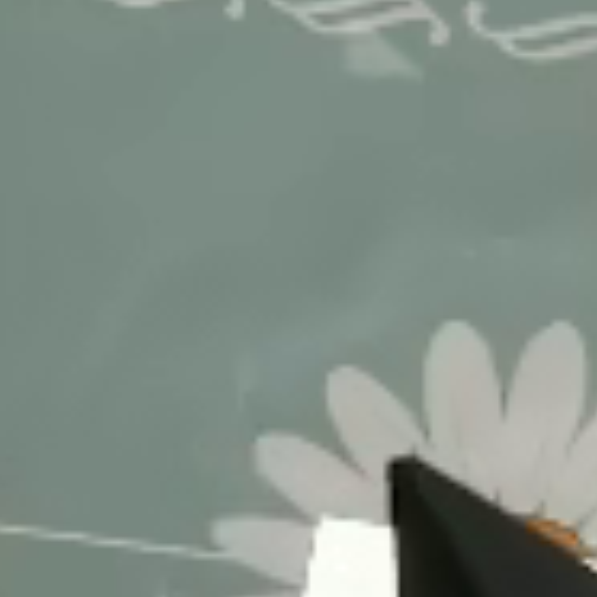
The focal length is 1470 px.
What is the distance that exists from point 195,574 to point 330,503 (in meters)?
0.033

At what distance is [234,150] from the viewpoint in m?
0.269

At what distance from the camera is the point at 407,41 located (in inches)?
10.24

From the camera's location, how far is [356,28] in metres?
0.259

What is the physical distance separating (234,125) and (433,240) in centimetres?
4.3

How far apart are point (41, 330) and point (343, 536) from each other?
7.5 centimetres

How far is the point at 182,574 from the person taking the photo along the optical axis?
0.307 m

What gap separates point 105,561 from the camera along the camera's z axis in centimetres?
30.6

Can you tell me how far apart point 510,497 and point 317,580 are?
4.3 centimetres

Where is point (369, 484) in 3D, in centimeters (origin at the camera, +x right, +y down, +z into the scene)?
(1.4, 3.7, 29.8)

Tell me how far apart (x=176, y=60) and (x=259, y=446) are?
0.264 ft

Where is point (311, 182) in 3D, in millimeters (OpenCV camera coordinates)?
(2, -21, 271)

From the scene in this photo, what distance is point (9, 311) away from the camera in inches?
11.10

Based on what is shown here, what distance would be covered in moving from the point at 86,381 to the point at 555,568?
0.146m

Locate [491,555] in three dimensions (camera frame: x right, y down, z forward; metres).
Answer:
(0.021, 0.028, 0.165)

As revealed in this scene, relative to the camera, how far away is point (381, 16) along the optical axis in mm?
258

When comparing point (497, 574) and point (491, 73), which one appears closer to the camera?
point (497, 574)

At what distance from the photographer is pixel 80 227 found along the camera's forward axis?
0.902 ft

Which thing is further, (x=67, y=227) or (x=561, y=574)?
(x=67, y=227)

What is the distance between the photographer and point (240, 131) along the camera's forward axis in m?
0.267

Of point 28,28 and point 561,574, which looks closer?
point 561,574
